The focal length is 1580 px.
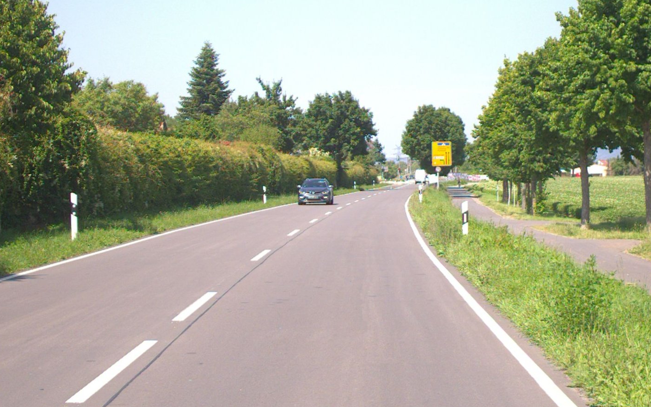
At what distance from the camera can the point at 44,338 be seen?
15013 millimetres

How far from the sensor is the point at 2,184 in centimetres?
3231

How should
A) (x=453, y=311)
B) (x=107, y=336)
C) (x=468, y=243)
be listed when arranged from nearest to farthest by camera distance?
(x=107, y=336), (x=453, y=311), (x=468, y=243)

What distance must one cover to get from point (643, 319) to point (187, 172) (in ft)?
154

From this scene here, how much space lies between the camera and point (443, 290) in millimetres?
21085

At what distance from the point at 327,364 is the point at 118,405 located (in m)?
2.85

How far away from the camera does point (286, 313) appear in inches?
699

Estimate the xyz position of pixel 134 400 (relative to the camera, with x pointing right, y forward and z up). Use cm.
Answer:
(-130, 1089, -134)

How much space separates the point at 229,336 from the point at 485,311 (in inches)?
152

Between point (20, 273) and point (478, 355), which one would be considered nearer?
point (478, 355)

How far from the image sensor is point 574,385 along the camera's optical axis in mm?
11820

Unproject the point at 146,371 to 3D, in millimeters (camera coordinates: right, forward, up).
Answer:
(-1409, 12528, -1312)

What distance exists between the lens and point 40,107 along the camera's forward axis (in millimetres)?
38660

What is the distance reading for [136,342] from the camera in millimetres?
14753

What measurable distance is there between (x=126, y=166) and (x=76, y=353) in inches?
1295

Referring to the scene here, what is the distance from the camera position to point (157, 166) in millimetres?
52179

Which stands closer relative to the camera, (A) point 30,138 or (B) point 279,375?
(B) point 279,375

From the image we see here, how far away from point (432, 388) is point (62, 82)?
2783 centimetres

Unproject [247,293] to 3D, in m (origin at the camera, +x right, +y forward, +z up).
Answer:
(-1.02, 20.74, -1.17)

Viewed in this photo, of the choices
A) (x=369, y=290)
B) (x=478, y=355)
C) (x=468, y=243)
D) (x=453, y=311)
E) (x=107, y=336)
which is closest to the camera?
(x=478, y=355)

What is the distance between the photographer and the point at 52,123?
38.8m

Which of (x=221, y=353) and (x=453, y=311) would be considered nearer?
(x=221, y=353)

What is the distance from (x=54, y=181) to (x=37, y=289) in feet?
71.3
